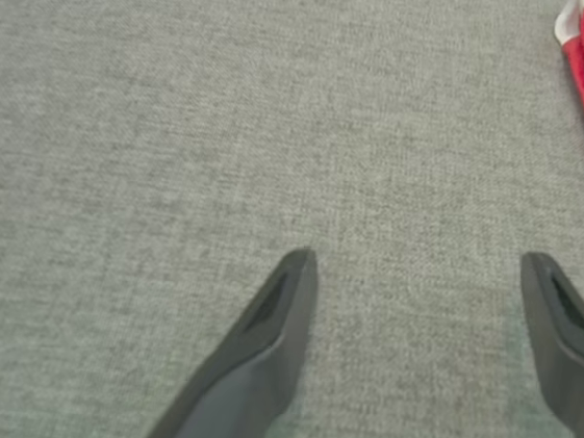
The real-world distance between the spot at (140, 91) and the spot at (206, 81) is approximately 1.6 centimetres.
Relative to the camera, the spot at (580, 316) sits at a depth of 7.8 centimetres.
From where the picture was taken, the spot at (268, 318) is about 8.7 centimetres away.
